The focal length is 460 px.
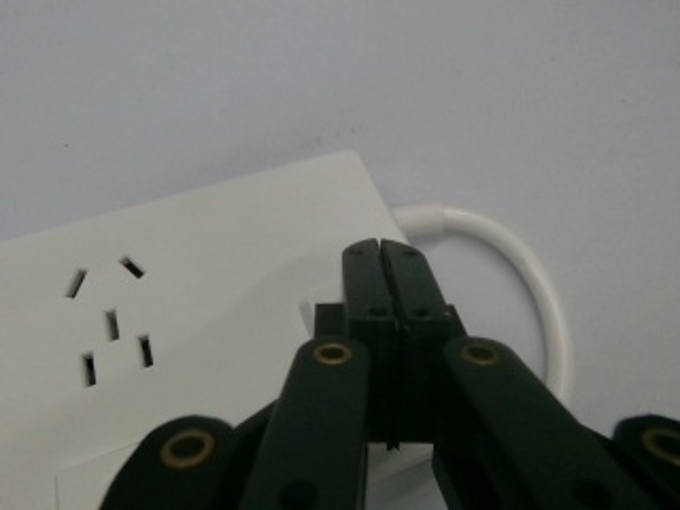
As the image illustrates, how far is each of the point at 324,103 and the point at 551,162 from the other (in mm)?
90

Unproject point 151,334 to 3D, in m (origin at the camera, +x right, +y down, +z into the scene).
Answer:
(-0.044, 0.019, 0.107)

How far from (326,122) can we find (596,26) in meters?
0.143

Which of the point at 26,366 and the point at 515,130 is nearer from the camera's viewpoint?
the point at 26,366

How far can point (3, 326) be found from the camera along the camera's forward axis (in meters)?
0.107

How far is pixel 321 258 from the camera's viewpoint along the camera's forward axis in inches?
4.73

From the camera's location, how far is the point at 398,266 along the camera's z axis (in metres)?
0.093

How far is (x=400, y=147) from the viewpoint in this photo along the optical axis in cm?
17.4

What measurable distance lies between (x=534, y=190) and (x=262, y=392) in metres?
0.121

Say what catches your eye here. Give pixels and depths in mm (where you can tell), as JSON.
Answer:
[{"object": "strip", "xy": [92, 328], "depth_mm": 108}, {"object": "cable", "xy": [519, 264]}]

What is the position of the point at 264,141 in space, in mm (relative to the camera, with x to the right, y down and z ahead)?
(-28, -43, 173)

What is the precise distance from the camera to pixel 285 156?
0.557ft

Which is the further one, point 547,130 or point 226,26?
point 226,26

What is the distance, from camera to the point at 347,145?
17.3 centimetres

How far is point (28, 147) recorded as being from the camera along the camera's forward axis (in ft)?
0.552

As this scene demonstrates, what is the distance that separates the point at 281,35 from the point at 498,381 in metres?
0.189

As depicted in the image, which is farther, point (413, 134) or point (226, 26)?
point (226, 26)

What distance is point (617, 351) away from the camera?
0.136 metres
